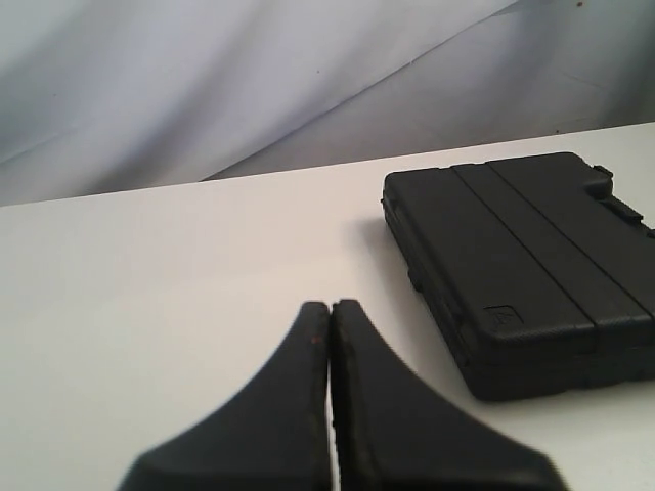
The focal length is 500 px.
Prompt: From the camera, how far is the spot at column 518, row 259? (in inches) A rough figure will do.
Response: 15 inches.

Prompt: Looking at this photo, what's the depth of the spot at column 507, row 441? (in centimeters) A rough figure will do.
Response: 6 centimeters.

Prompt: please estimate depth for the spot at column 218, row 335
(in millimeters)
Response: 416 millimeters.

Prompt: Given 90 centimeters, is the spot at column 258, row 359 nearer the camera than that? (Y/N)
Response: Y.

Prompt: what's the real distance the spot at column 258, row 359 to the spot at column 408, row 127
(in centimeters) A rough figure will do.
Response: 73 centimeters.

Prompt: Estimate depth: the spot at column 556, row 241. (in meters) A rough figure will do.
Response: 0.41 meters.

